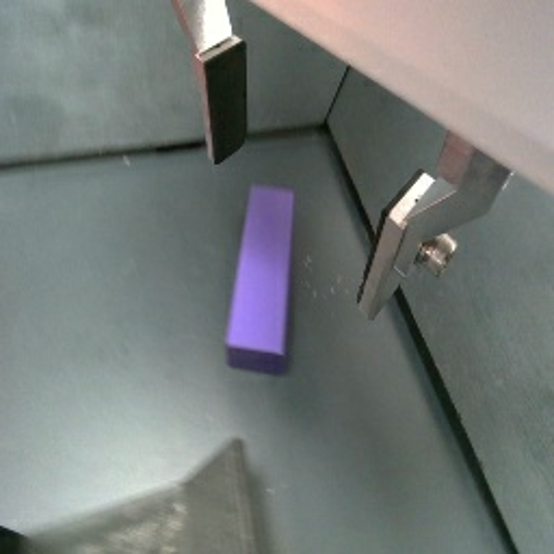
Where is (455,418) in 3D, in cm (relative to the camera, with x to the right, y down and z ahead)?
(10.8, 6.1, 19.5)

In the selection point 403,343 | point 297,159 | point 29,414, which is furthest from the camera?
point 297,159

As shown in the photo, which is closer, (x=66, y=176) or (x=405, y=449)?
(x=405, y=449)

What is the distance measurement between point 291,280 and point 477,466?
0.443 feet

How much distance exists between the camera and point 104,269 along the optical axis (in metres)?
0.23

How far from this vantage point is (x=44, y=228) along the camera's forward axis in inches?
9.57

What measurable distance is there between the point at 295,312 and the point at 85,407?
0.13m

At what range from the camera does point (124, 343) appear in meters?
0.20

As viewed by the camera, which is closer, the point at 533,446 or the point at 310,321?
the point at 533,446

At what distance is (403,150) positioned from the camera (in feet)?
0.81

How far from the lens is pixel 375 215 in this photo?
249 millimetres

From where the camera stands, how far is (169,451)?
177mm

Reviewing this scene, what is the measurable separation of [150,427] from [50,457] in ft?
0.16

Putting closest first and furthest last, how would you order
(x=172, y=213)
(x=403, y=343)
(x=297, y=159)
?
(x=403, y=343)
(x=172, y=213)
(x=297, y=159)

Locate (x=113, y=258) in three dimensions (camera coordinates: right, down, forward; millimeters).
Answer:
(-109, -11, 234)

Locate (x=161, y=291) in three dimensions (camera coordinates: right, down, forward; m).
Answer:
(-0.072, 0.006, 0.224)

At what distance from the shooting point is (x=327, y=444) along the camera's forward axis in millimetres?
184

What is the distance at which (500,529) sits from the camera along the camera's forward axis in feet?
0.56

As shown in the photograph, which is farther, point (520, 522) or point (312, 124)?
point (312, 124)

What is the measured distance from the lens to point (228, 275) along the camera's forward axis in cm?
23.3

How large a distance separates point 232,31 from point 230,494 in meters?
0.26

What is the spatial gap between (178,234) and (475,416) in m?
0.20

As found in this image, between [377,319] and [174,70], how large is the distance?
21.7 cm
